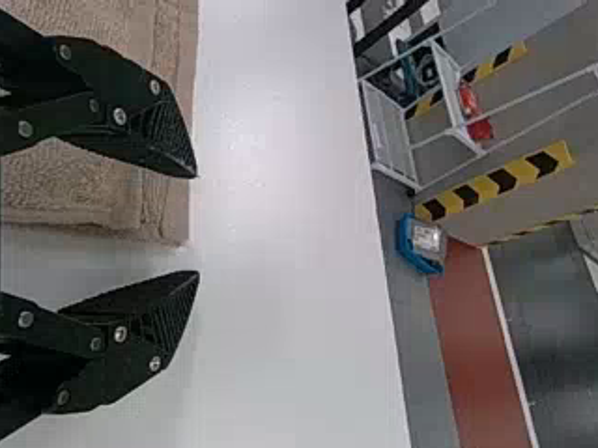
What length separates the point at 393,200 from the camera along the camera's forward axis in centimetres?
208.3

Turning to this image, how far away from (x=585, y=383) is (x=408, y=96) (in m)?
3.089

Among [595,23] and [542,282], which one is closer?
[595,23]

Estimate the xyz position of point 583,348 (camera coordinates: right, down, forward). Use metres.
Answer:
(2.824, 1.237, 3.747)

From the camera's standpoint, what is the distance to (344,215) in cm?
34.6

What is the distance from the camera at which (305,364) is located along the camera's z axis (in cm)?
26.2

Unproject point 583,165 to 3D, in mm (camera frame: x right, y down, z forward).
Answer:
(1290, -267, 1709)

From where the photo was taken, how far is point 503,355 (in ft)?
7.744

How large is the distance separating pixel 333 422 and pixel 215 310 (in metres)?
0.108

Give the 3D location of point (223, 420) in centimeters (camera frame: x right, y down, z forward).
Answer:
(-3.9, 10.2, 21.4)

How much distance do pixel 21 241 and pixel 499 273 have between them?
310.0 cm

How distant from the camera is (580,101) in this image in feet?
5.041

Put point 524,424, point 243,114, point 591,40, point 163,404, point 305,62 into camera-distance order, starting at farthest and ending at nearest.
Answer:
point 524,424 > point 591,40 > point 305,62 > point 243,114 > point 163,404

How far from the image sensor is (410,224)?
1.967 metres

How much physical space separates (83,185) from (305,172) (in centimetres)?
16.9

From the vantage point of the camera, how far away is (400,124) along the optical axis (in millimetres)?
2301

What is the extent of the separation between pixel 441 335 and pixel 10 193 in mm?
2024

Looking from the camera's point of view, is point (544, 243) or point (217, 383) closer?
point (217, 383)

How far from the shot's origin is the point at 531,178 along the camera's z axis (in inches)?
69.65

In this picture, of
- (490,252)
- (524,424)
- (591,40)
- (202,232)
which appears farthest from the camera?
(490,252)

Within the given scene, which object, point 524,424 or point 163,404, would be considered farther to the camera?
point 524,424

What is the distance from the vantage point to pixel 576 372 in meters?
3.306

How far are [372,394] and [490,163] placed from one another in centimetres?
186.7
